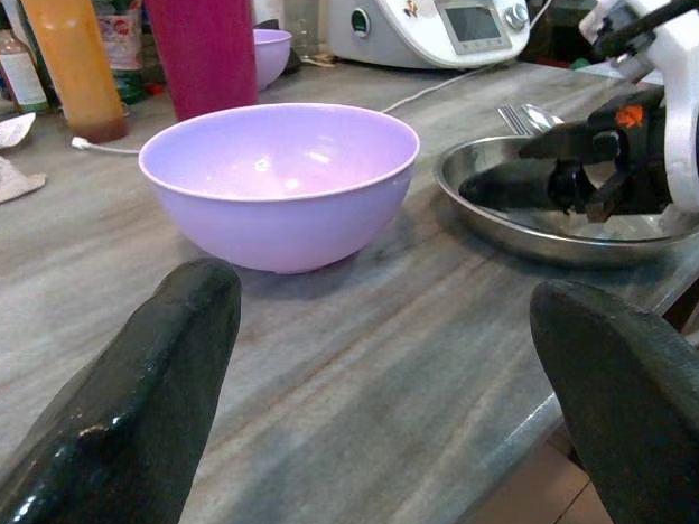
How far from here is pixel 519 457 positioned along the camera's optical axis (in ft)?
0.530

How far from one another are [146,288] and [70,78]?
27.6cm

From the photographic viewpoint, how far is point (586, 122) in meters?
0.224

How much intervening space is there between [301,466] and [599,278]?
182mm

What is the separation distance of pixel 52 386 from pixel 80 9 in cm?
34.6

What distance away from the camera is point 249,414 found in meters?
0.175

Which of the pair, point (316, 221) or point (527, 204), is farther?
point (527, 204)

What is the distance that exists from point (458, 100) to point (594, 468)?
52.8cm

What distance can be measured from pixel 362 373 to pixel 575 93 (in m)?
0.550

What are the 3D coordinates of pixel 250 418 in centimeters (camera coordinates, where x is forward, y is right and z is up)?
(17.4, -3.8, -6.0)

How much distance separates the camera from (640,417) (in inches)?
2.57

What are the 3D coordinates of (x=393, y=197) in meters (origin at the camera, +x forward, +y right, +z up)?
(0.221, 0.022, 0.031)

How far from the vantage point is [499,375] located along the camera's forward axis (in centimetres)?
19.1

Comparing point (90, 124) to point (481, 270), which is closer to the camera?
point (481, 270)

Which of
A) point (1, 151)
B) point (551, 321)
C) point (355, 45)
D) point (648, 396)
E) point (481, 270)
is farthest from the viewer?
point (355, 45)

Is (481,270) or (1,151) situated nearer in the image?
(481,270)

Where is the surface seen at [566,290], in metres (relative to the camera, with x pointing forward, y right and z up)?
(0.089, 0.043, -0.006)

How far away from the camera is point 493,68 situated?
27.44 inches

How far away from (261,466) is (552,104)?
0.529m

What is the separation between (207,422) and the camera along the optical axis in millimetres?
84

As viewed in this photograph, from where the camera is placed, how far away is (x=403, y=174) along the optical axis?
21.3 centimetres

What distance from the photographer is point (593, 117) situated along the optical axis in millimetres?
220

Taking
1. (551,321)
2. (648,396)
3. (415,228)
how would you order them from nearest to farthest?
(648,396) → (551,321) → (415,228)
